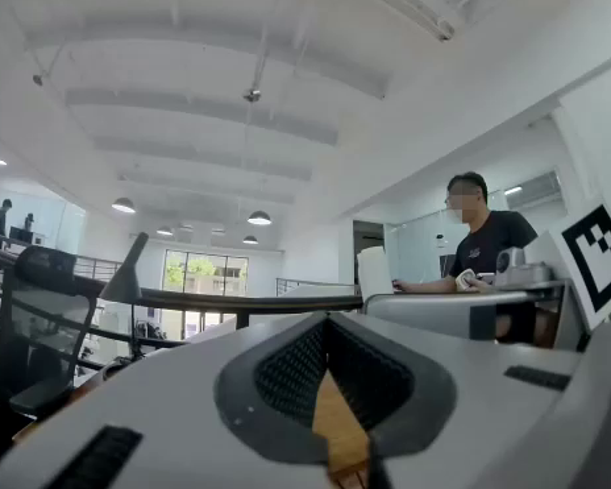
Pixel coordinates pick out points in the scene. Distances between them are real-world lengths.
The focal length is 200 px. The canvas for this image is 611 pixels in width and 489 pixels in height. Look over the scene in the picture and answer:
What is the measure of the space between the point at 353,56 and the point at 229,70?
65.42 inches

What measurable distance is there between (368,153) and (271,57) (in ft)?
5.848

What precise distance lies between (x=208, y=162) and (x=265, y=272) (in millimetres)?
3248

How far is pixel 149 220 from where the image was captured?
506.5cm

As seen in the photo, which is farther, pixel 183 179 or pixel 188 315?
pixel 188 315

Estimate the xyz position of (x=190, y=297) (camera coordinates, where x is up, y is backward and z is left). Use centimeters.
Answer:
(-23.4, -79.5, 49.2)

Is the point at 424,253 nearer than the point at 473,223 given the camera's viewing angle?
No

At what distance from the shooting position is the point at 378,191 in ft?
7.725

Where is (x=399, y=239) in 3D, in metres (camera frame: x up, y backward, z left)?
(0.085, -4.182, -2.109)

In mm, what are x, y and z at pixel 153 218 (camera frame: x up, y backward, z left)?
(656, -5108, 4502)

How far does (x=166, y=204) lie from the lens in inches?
200.75

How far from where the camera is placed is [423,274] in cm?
355.4

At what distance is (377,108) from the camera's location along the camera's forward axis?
2365mm

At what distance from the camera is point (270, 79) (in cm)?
220.1

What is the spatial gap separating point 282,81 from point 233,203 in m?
3.805

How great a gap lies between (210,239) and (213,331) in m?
4.335

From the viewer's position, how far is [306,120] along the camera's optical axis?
3.030 metres

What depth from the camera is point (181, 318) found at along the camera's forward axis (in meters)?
5.568

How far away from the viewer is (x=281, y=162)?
4.150 meters

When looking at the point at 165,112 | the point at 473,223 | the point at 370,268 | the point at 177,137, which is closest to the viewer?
the point at 370,268

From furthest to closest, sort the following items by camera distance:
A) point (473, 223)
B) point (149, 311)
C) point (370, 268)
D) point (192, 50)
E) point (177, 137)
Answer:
point (149, 311), point (177, 137), point (192, 50), point (473, 223), point (370, 268)

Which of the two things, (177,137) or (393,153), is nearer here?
(393,153)

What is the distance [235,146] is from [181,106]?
129.4cm
